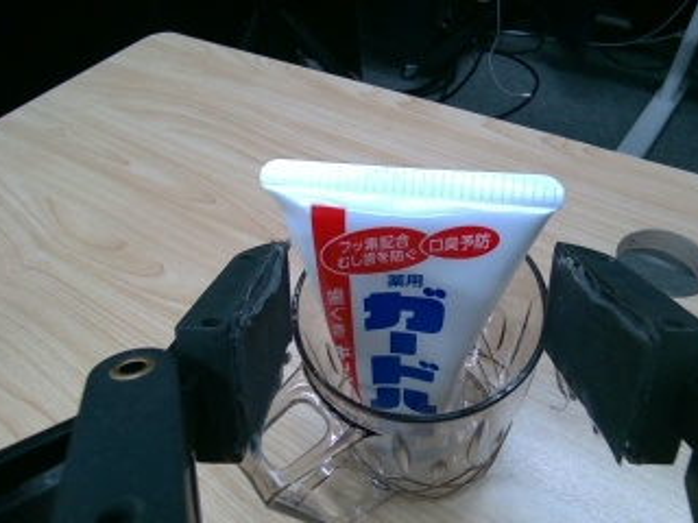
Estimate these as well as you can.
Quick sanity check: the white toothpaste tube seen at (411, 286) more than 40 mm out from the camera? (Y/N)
Y
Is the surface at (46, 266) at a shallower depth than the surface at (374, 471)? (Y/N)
N
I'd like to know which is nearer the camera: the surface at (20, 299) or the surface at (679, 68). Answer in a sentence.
Between the surface at (20, 299) and the surface at (679, 68), the one more in the foreground is the surface at (20, 299).
